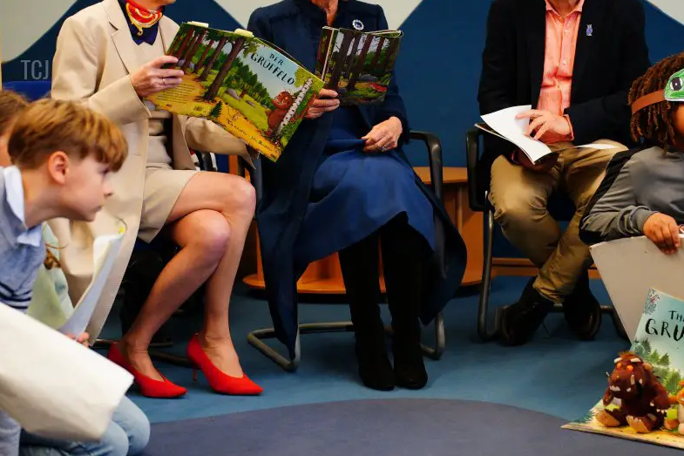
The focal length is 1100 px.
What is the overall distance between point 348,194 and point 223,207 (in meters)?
0.39

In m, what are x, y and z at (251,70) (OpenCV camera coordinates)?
(-0.26, -0.45, 3.13)

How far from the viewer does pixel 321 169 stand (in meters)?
3.48

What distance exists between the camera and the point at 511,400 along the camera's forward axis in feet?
10.4

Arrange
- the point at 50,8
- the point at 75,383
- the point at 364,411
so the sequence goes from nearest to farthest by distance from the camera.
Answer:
the point at 75,383, the point at 364,411, the point at 50,8

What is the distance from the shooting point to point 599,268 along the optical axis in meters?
3.02

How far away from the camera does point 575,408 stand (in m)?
3.08

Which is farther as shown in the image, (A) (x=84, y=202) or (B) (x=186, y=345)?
(B) (x=186, y=345)

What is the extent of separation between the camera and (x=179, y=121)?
3417 mm

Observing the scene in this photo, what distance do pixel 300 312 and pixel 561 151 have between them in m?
1.30

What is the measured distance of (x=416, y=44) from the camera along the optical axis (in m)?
5.09

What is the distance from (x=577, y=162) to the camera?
3.68 m

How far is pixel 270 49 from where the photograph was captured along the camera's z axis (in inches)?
122

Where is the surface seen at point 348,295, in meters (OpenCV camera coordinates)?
(0.02, 0.21, 3.49)

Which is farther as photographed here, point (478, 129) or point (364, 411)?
point (478, 129)

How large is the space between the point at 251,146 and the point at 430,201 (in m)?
0.63

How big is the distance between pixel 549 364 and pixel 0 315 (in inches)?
81.5

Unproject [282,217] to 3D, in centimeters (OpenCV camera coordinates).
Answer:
(-19, -3, 346)

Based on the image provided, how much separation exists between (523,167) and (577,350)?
2.13 feet

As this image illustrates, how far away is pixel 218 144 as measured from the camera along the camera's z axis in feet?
11.2

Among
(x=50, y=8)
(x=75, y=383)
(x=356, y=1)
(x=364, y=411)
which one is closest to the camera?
(x=75, y=383)

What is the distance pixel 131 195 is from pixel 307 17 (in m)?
0.89

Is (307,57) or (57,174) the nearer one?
(57,174)
